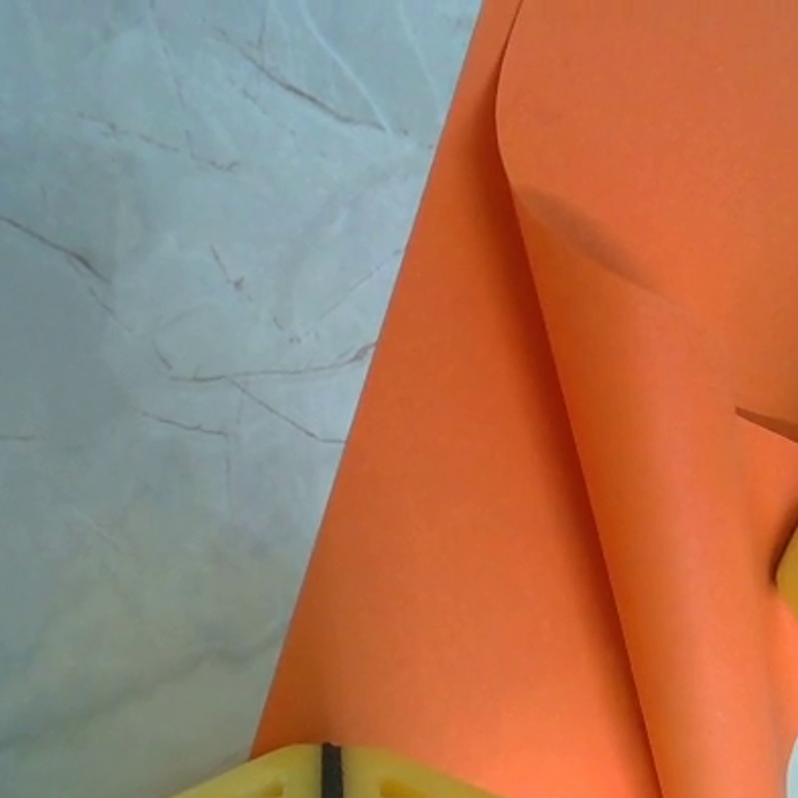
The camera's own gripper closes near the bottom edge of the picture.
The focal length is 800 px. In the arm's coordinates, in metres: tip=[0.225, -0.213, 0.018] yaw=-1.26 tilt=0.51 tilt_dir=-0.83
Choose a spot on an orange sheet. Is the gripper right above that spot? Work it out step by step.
Orange sheet: at (689, 293)
Where the gripper would land: (321, 777)
Gap right in the image ≈ 0.053 m
Gap up in the image ≈ 0.056 m
Image right, in the arm's axes = (cos(yaw), sin(yaw)) = (cos(-1.26), sin(-1.26)) = (0.306, -0.952)
Image up, in the arm's axes = (-sin(yaw), cos(yaw)) = (0.952, 0.306)
Move = gap right · image right + gap up · image up = 0.053 · (0.306, -0.952) + 0.056 · (0.952, 0.306) = (0.070, -0.033) m
New position = tip + move = (0.225, -0.213) + (0.070, -0.033) = (0.295, -0.246) m
Length of the move = √(0.070² + (-0.033)²) = 0.077 m
Lined up (within 0.02 m)? 0.077 ≥ 0.02, so no
